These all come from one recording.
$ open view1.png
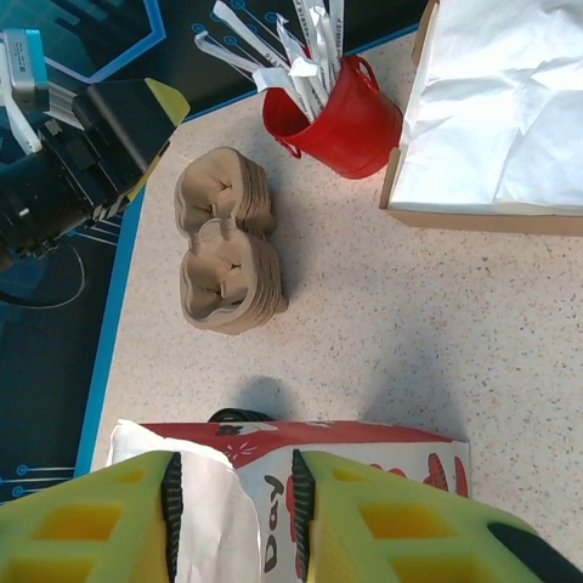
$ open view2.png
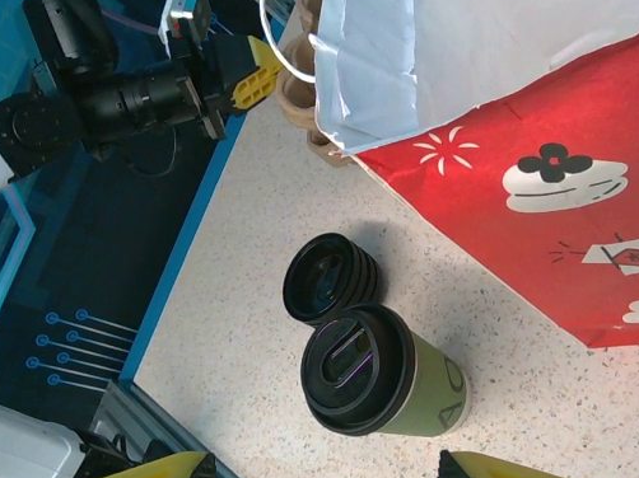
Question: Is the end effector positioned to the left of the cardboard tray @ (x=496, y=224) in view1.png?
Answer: yep

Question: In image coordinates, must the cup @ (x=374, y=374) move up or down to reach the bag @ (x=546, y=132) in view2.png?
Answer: up

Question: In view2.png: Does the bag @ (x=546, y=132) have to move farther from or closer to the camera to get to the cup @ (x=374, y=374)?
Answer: farther

